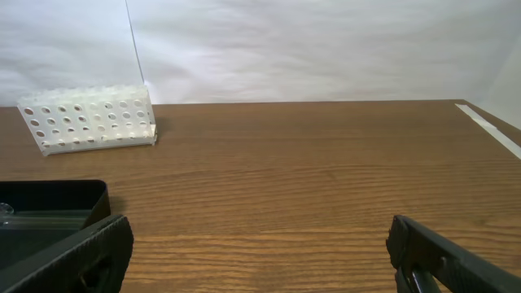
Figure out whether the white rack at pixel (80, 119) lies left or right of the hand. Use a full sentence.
For alignment with the white rack at pixel (80, 119), the direction of travel is left.

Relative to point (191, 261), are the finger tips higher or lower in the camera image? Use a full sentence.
In the camera image, the finger tips appear higher than point (191, 261).

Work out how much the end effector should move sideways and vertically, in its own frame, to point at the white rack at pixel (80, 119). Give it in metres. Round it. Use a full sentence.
The alignment correction needed for the white rack at pixel (80, 119) in the gripper's own frame is 0.30 m to the left and 0.09 m down.

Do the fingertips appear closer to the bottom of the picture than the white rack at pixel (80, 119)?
Yes.

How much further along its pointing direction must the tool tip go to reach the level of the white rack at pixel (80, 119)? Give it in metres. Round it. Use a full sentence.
The axial distance from the jaws to the white rack at pixel (80, 119) is 0.32 m.

